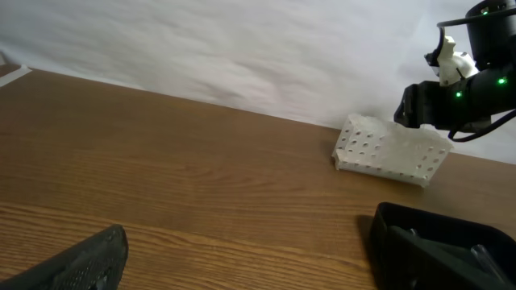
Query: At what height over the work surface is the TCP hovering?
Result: 17.4 centimeters.
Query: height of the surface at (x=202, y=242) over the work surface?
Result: 0.0 centimeters.
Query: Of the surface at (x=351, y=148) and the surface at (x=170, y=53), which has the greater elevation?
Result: The surface at (x=170, y=53).
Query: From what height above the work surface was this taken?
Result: 25.3 centimeters.
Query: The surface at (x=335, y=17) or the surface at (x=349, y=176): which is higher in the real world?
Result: The surface at (x=335, y=17).
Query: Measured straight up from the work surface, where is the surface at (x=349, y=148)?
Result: 4.7 centimeters.
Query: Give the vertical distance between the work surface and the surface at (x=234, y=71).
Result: 8.8 centimeters.
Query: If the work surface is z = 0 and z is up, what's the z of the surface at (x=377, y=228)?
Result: 2.5 centimeters.
